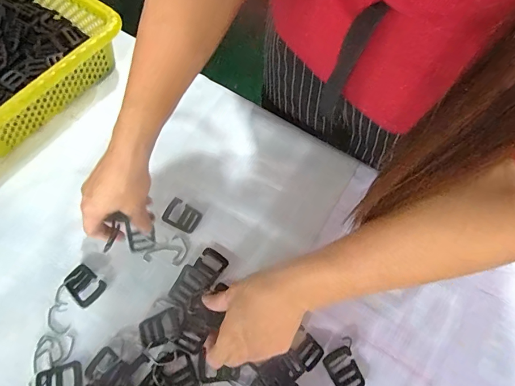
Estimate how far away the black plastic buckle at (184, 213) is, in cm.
47.7
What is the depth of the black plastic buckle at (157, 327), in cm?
41.7
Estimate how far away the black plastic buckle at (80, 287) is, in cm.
43.4
